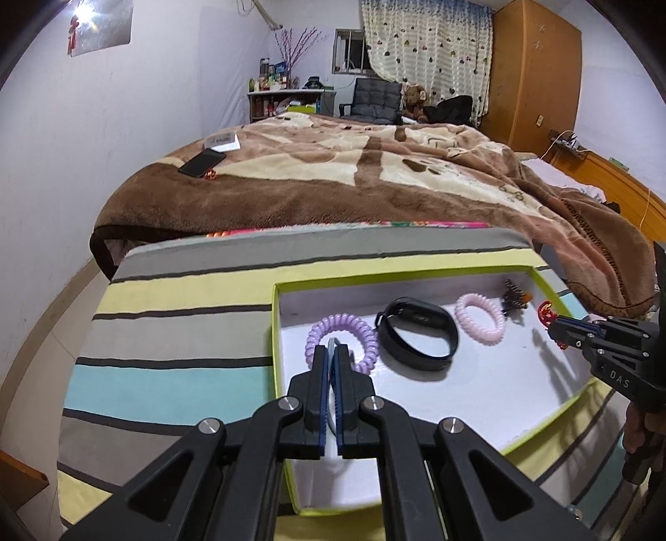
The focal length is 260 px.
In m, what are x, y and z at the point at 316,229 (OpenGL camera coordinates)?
(-0.014, 0.065, -0.291)

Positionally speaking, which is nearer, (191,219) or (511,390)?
(511,390)

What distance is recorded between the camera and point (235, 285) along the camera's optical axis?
22.3cm

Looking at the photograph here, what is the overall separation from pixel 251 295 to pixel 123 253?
64.9 cm

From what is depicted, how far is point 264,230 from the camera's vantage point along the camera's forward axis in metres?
0.286

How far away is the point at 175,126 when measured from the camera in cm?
119.8

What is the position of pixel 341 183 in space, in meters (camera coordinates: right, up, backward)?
(0.030, 0.241, -0.570)

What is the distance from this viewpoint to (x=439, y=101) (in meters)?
1.802

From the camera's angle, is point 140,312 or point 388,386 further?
point 140,312

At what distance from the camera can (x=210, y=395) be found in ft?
0.480

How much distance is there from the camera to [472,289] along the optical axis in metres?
0.221

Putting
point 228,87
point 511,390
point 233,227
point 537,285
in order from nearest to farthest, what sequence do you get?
point 511,390, point 537,285, point 233,227, point 228,87

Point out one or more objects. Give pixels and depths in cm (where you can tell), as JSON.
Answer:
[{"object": "phone", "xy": [202, 163], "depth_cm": 59.6}, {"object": "white box", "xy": [223, 142], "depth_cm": 69.0}, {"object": "black wristband", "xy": [418, 337], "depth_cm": 19.0}, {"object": "brown blanket", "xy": [333, 175], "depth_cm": 60.2}, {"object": "purple coil band", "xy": [333, 327]}, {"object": "striped cushion", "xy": [179, 333], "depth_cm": 17.9}]

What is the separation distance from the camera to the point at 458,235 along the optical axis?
306mm

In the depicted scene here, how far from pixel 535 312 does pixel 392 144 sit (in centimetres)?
83.9

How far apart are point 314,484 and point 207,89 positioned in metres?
2.163

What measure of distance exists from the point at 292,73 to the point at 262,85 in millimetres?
361

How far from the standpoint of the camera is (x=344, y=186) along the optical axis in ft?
1.809
